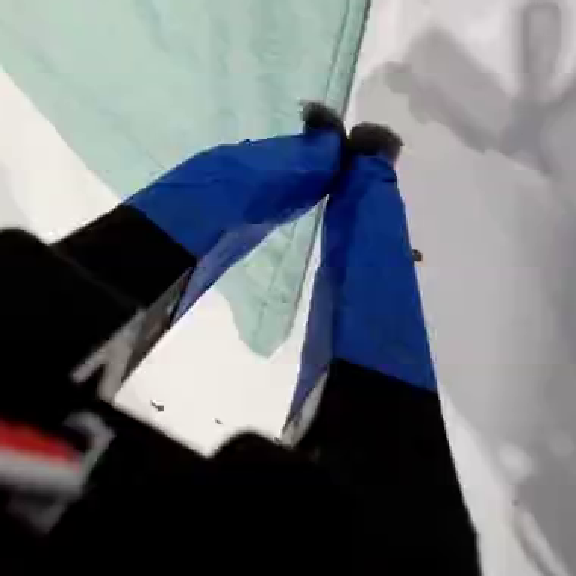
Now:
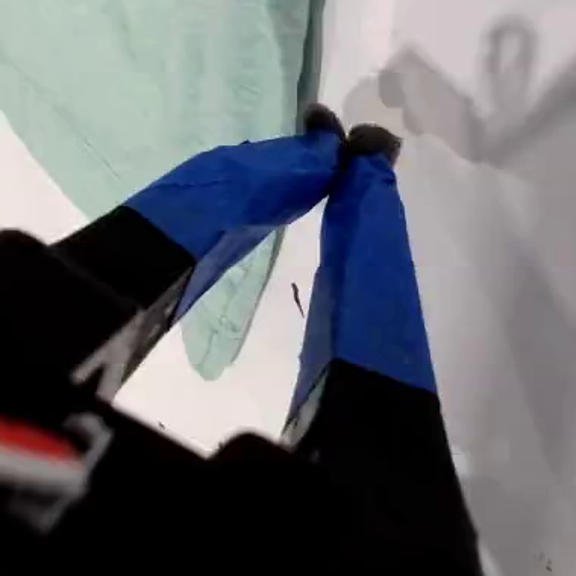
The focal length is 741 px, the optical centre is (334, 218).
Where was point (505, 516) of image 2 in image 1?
[574, 507]
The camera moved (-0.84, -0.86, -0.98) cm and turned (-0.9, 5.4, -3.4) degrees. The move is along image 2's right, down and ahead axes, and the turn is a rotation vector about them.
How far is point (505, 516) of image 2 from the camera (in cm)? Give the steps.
Same point in image 1: (574, 507)
Lens distortion: small
With the camera's turn undone = (574, 507) rotated by (0.9, -5.4, 3.4) degrees = (481, 498)
Disparity in x = 481 - 505 = -24 px
Pixels from centre = 481 - 334 = 147 px
Depth = (focal length · move right - pixels from centre · move ahead) / disparity = (741 · (-0.84) - 147 · (-0.98)) / (-24) = (-622.44 - (-144.06)) / (-24) = -478.38 / (-24) = 19.9 cm
